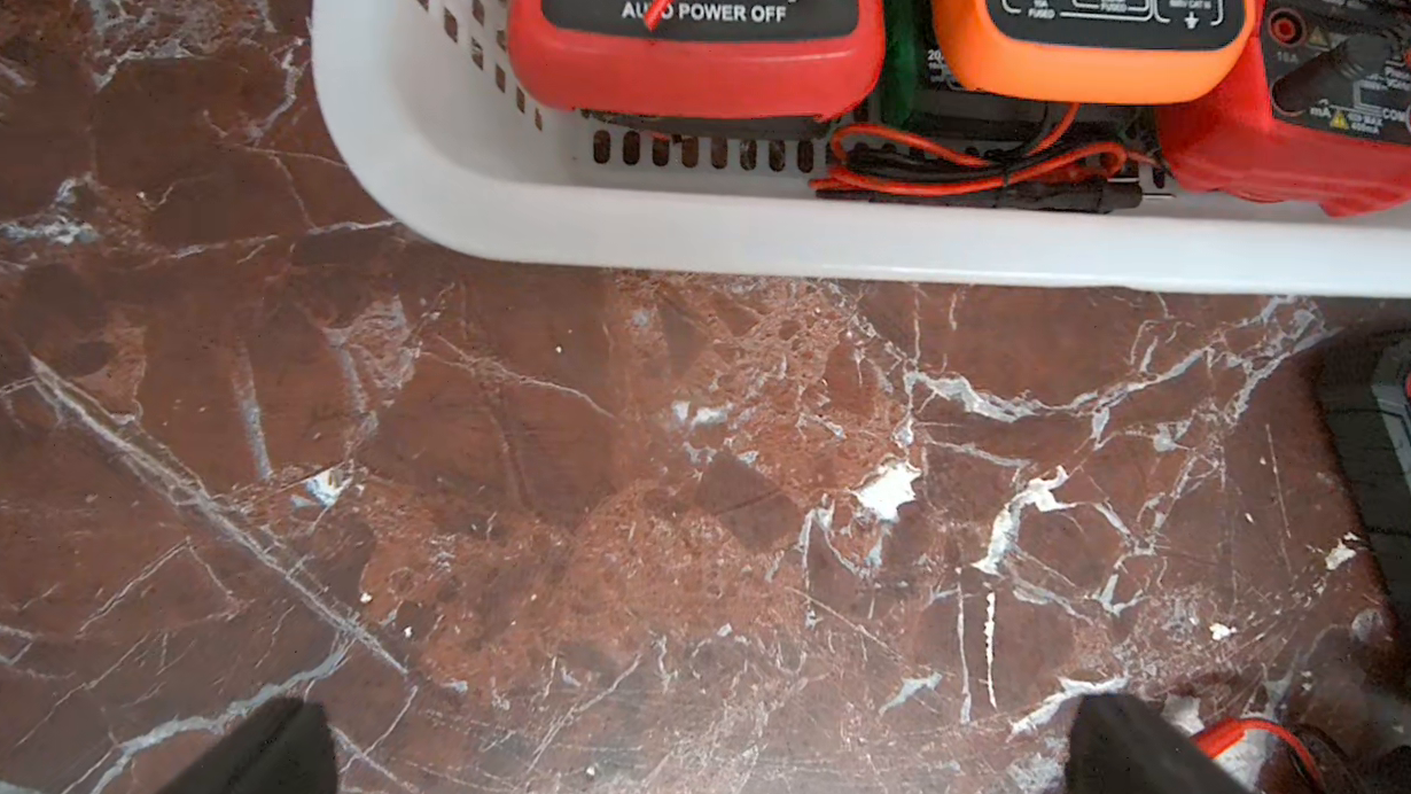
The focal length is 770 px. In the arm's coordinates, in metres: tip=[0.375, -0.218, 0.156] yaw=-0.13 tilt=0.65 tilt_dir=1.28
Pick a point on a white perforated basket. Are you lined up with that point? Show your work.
White perforated basket: at (793, 241)
Going straight down, the gripper lands at: (643, 561)
Offset right in the image ≈ 0.022 m
Offset up in the image ≈ 0.067 m
Image right, in the arm's axes = (cos(yaw), sin(yaw)) = (cos(-0.13), sin(-0.13)) = (0.992, -0.130)
Image up, in the arm's axes = (-sin(yaw), cos(yaw)) = (0.130, 0.992)
Move = offset right × image right + offset up × image up = 0.022 × (0.992, -0.130) + 0.067 × (0.130, 0.992) = (0.031, 0.064) m
New position = tip + move = (0.375, -0.218) + (0.031, 0.064) = (0.406, -0.154) m
Length of the move = √(0.031² + 0.064²) = 0.071 m
Lined up (within 0.02 m)? 0.071 ≥ 0.02, so no
